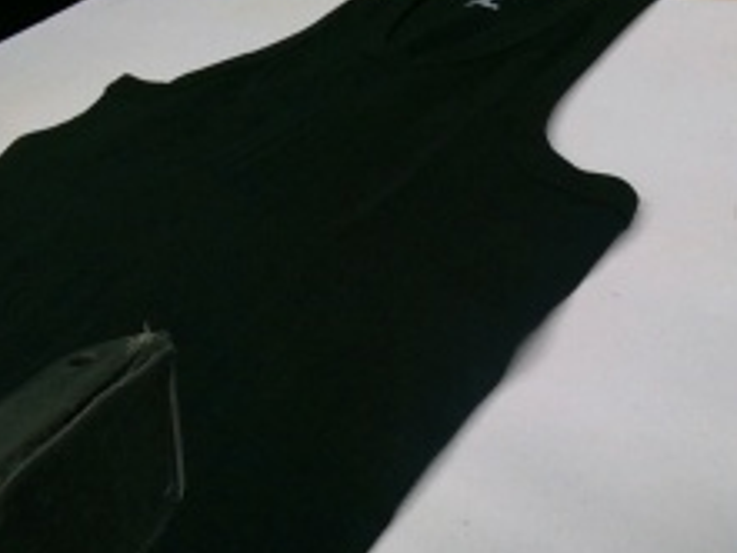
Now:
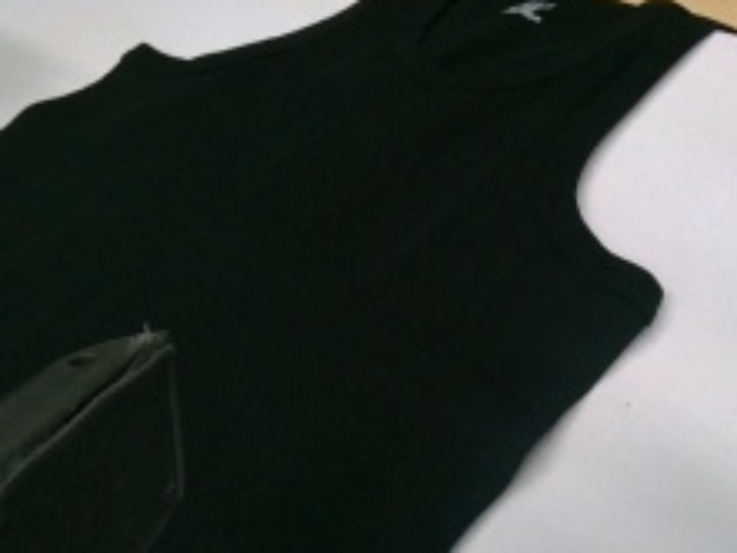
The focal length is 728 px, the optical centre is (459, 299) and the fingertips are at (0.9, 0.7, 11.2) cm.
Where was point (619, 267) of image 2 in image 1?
[593, 181]
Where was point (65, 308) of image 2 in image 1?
[59, 290]
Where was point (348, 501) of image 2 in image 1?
[345, 409]
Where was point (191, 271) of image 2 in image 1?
[180, 243]
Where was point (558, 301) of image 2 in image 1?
[537, 217]
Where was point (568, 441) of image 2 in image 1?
[560, 331]
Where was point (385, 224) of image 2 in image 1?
[364, 180]
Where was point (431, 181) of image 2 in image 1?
[406, 141]
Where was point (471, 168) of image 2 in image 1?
[444, 125]
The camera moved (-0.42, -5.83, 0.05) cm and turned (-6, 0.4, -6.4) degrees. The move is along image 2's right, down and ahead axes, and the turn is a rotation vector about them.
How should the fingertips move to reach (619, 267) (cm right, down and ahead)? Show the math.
In image 1: (593, 181)
Lens distortion: small
Without the rotation = (593, 181) rotated by (6, -0.4, 6.4) degrees = (607, 117)
Disparity in y = 117 - 267 = -150 px
Pixels from centre = 117 - 299 = -182 px
Depth = (focal length * move down - pixels from centre * move ahead) / disparity = (728 * (-5.83) - (-182) * 0.05) / (-150) = (-4244.24 - (-9.1)) / (-150) = -4235.14 / (-150) = 28.2 cm
Right of the camera = (x - centre x) * depth / focal length = (619 - 459) * 28.2 / 728 = 6.2 cm
Down from the camera = (y - centre y) * depth / focal length = (267 - 299) * 28.2 / 728 = -1.2 cm
Offset = (right, down, depth) - fingertips = (6.2, -1.2, 28.2) - (0.9, 0.7, 11.2) = (5.3, -1.9, 17.0) cm
Between the fingers? no
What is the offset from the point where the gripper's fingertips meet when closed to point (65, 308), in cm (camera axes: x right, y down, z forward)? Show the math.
In image 1: (59, 290)
Lens distortion: small
Without the rotation = (59, 290) rotated by (6, -0.4, 6.4) degrees = (56, 168)
Disparity in y = 168 - 308 = -140 px
Pixels from centre = 168 - 299 = -131 px
Depth = (focal length * move down - pixels from centre * move ahead) / disparity = (728 * (-5.83) - (-131) * 0.05) / (-140) = (-4244.24 - (-6.55)) / (-140) = -4237.69 / (-140) = 30.3 cm
Right of the camera ~ -16.6 cm
Down from the camera ~ 0.4 cm
Offset = (right, down, depth) - fingertips = (-16.6, 0.4, 30.3) - (0.9, 0.7, 11.2) = (-17.5, -0.3, 19.1) cm
Between the fingers? no
